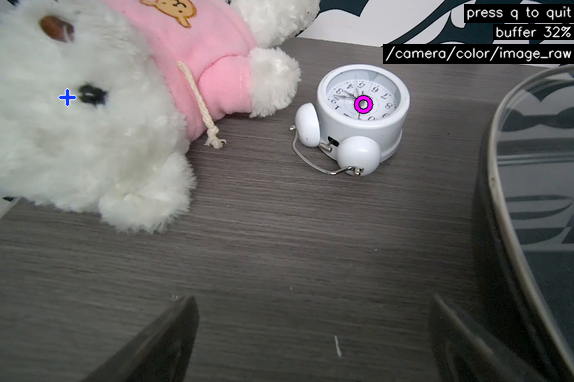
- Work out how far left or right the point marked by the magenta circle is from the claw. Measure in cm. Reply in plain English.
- For the point marked by the magenta circle: 4.8 centimetres right.
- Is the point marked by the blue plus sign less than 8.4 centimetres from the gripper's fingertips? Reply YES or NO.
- NO
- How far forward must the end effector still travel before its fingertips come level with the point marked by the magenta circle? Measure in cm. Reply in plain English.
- Roughly 15.2 centimetres.
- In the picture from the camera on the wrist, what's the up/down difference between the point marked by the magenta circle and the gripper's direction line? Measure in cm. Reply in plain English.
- Just 4.4 centimetres up.
